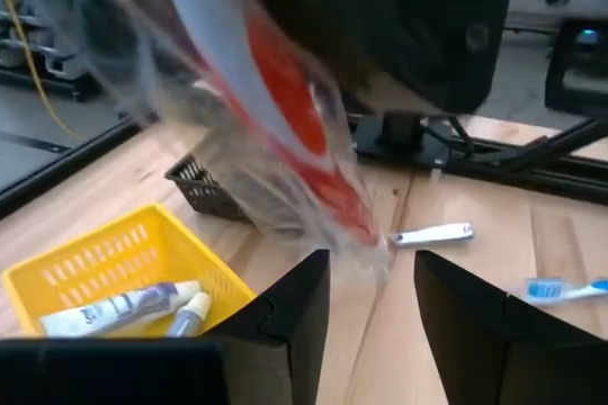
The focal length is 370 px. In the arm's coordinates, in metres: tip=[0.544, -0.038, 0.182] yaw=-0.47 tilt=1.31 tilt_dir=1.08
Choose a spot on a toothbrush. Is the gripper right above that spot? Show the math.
Toothbrush: at (550, 291)
Spot straight below the gripper: (375, 269)
Gap right in the image ≈ 0.173 m
Gap up in the image ≈ 0.129 m, ignoring height (the point only appears below the landing spot because of the viewpoint)
Image right, in the arm's axes = (cos(yaw), sin(yaw)) = (cos(-0.47), sin(-0.47)) = (0.892, -0.453)
Image up, in the arm's axes = (-sin(yaw), cos(yaw)) = (0.453, 0.892)
Move = gap right × image right + gap up × image up = 0.173 × (0.892, -0.453) + 0.129 × (0.453, 0.892) = (0.213, 0.037) m
Target = tip + move = (0.544, -0.038) + (0.213, 0.037) = (0.757, -0.001) m
Length of the move = √(0.213² + 0.037²) = 0.216 m
Lined up (within 0.02 m)? 0.216 ≥ 0.02, so no
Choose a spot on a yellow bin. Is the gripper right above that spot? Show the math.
Yellow bin: at (142, 252)
Spot straight below the gripper: (375, 269)
Gap right in the image ≈ -0.174 m
Gap up in the image ≈ 0.154 m
Image right, in the arm's axes = (cos(yaw), sin(yaw)) = (cos(-0.47), sin(-0.47)) = (0.892, -0.453)
Image up, in the arm's axes = (-sin(yaw), cos(yaw)) = (0.453, 0.892)
Move = gap right × image right + gap up × image up = -0.174 × (0.892, -0.453) + 0.154 × (0.453, 0.892) = (-0.085, 0.216) m
Target = tip + move = (0.544, -0.038) + (-0.085, 0.216) = (0.459, 0.178) m
Length of the move = √((-0.085)² + 0.216²) = 0.232 m
Lined up (within 0.02 m)? 0.232 ≥ 0.02, so no
